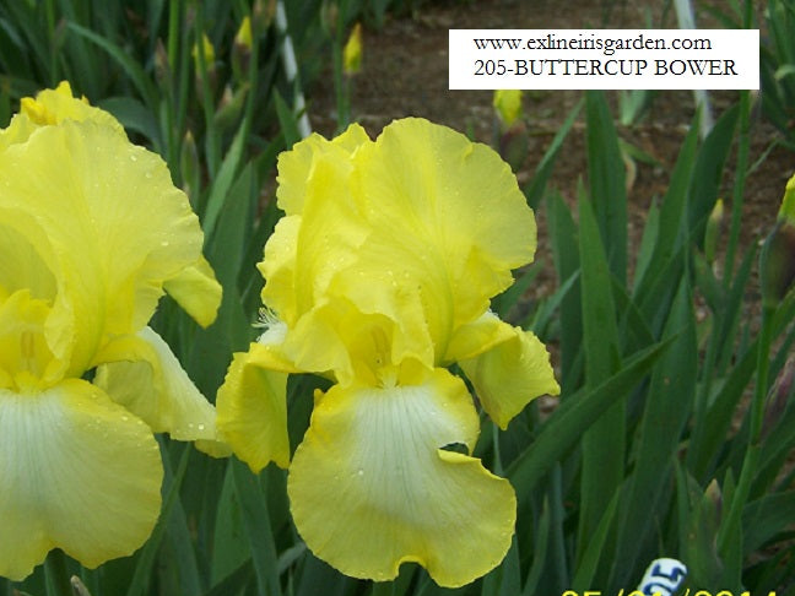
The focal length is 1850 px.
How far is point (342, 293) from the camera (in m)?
0.61
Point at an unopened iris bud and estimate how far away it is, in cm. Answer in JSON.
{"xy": [510, 126], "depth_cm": 105.2}
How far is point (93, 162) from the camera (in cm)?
61.5
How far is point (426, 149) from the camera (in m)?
0.62
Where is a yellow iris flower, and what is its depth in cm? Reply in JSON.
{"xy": [42, 343], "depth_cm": 61.3}
